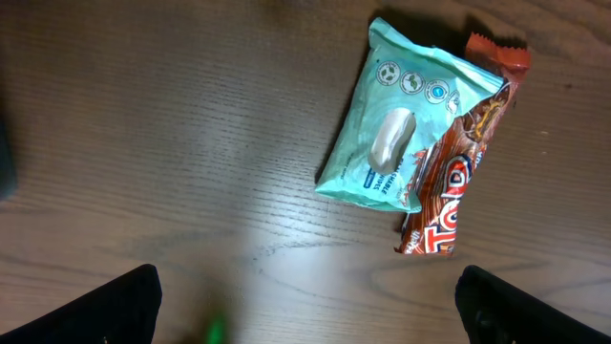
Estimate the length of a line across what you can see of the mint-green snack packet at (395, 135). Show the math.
Real size ~ 11.4 cm
Edges: (361, 205), (438, 49)
Size in pixels = sqrt((438 - 361)**2 + (205 - 49)**2) = 174 px
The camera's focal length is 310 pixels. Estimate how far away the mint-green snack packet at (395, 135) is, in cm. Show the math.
Depth = focal length * real size / size in pixels = 310 * 11.4 / 174 = 20.3 cm
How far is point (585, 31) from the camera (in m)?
0.202
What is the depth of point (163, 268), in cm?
29.0
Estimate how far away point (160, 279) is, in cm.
29.7
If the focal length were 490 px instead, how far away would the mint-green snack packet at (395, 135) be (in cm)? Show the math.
Depth = focal length * real size / size in pixels = 490 * 11.4 / 174 = 32.1 cm
